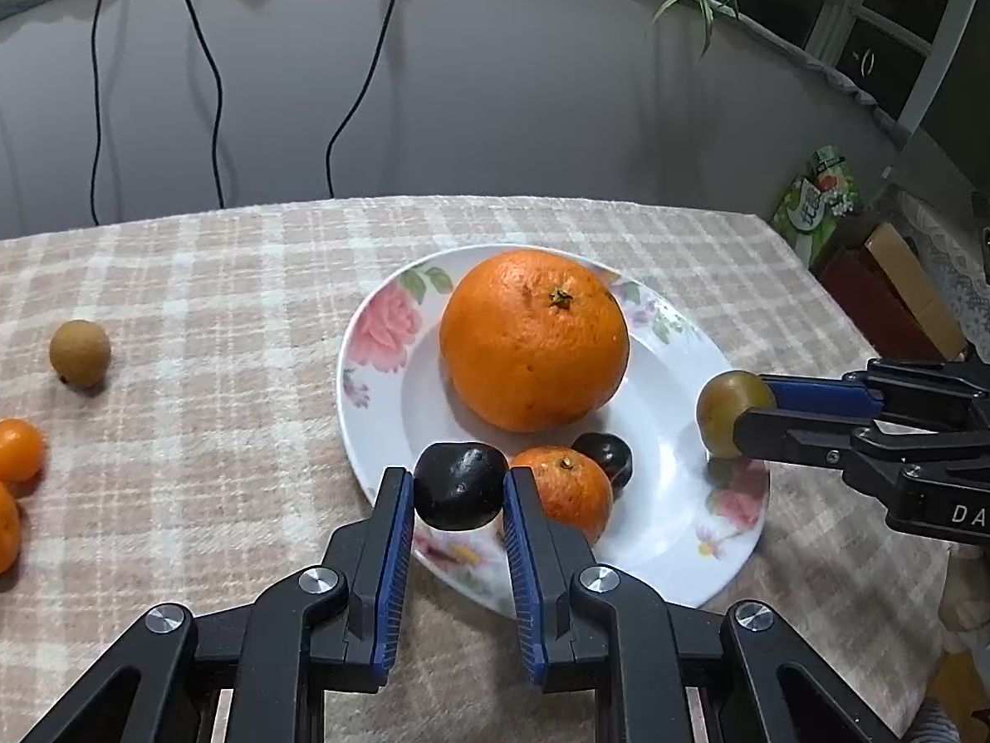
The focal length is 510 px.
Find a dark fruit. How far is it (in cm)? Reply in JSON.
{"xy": [457, 479], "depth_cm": 11.9}
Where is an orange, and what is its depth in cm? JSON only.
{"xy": [535, 341], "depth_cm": 16.8}
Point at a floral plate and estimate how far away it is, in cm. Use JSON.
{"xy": [683, 528], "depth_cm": 17.4}
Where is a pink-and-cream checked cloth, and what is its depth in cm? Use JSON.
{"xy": [193, 483], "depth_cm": 16.3}
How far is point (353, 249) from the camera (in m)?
0.27
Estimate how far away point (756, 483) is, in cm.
17.7
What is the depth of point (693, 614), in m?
0.07
